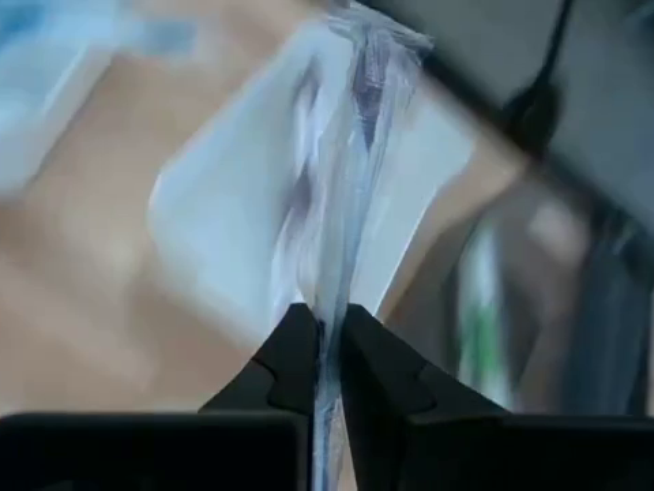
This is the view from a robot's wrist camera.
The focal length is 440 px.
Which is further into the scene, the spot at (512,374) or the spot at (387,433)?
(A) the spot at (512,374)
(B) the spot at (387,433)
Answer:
(A)
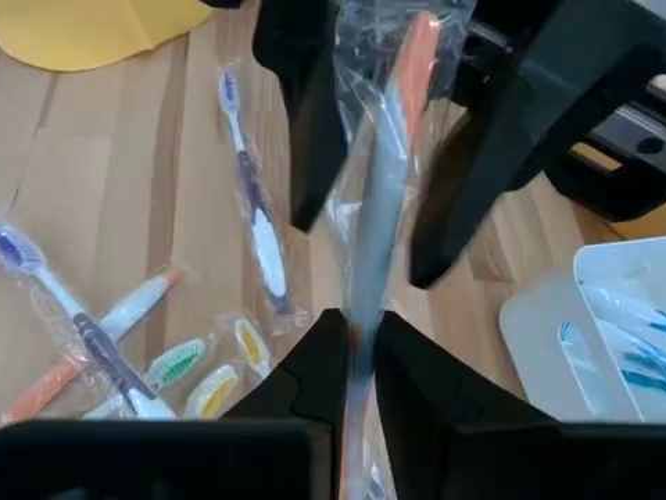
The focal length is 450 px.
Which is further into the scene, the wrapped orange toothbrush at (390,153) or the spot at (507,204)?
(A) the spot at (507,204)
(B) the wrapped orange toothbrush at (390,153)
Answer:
(A)
